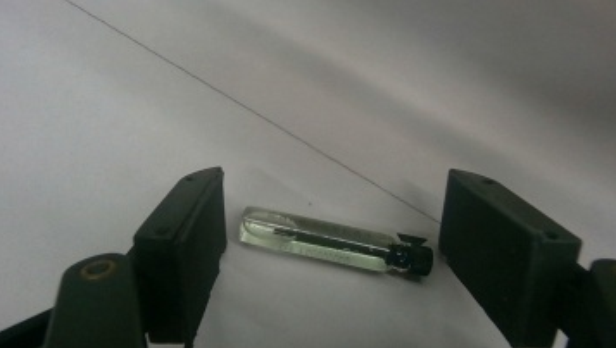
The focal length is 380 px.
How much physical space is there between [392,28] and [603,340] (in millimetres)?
106

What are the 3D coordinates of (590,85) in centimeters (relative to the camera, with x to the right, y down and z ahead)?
(9.3, -2.9, 12.5)

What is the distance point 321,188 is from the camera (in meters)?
0.11

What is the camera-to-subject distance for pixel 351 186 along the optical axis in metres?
0.11

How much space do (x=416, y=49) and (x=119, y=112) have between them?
0.325 feet

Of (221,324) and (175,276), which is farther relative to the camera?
(221,324)

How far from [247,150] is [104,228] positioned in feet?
0.15

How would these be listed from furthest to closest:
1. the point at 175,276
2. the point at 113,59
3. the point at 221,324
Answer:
the point at 113,59, the point at 221,324, the point at 175,276

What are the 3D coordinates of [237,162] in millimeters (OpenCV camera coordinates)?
(-22, -3, 114)

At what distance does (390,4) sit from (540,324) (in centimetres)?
10.8

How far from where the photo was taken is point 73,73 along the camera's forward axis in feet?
0.40

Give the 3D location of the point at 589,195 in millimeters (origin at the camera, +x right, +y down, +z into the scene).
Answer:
(85, 7, 114)

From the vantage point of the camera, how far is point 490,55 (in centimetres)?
12.7

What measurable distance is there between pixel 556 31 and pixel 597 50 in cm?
1.5

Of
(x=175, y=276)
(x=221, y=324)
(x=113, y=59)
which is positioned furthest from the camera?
(x=113, y=59)

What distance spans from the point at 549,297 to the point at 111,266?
0.07 metres

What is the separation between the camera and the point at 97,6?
0.13 metres

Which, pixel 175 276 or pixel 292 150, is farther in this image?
pixel 292 150

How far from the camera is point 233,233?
108mm

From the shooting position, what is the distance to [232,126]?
0.12 meters

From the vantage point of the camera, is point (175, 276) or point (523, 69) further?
point (523, 69)

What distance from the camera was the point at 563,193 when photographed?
11.4 centimetres

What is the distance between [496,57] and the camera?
12.7cm
